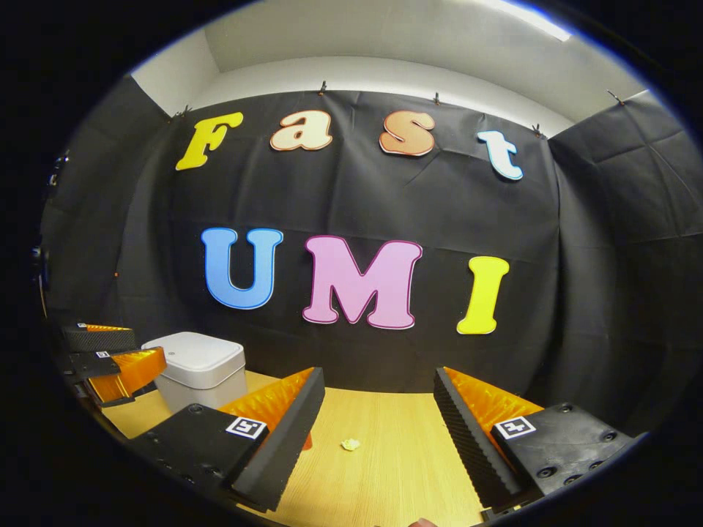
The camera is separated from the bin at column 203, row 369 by 13 in.
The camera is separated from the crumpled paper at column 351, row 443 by 17 in.
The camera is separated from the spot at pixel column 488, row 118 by 30 in.
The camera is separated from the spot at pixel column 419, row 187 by 29 in.
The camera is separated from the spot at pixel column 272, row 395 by 4 in.
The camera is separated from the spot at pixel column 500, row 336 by 26 in.
